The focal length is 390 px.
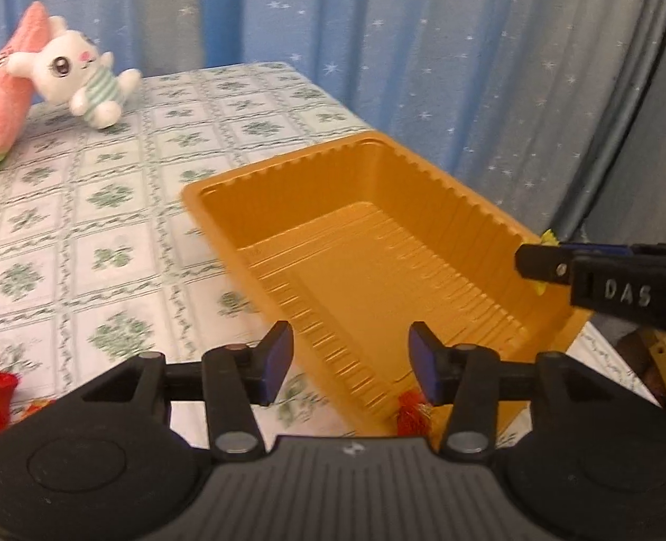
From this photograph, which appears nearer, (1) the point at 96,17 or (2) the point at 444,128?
(1) the point at 96,17

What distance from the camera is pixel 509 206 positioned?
1.19m

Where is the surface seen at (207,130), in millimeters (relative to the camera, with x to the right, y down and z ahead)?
(-161, -175, 463)

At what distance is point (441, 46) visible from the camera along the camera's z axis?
28.55 inches

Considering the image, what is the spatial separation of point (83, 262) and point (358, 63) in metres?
0.71

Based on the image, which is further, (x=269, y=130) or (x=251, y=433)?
(x=269, y=130)

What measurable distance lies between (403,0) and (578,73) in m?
0.56

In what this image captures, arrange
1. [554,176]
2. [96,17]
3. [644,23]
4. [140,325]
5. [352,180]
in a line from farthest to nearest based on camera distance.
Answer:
[554,176] > [644,23] > [96,17] > [352,180] > [140,325]

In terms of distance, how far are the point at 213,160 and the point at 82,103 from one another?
20.9cm

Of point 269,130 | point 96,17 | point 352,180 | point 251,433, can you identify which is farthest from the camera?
point 96,17

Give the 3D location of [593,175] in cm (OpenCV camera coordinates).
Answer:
(78.2, -27.1, 97.8)

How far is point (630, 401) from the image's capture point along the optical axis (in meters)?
0.06

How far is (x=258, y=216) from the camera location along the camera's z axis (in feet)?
1.08

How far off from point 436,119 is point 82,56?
2.441 feet

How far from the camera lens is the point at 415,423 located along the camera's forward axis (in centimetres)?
22.1

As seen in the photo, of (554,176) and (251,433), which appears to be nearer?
(251,433)

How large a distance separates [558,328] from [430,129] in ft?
2.44

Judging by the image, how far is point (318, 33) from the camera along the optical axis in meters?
0.70

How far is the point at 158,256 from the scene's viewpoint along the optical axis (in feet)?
1.03

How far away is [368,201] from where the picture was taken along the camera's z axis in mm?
394

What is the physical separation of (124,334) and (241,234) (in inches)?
5.02

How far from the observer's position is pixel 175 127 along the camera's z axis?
46.3 centimetres

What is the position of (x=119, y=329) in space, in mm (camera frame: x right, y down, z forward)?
(-158, 47, 261)
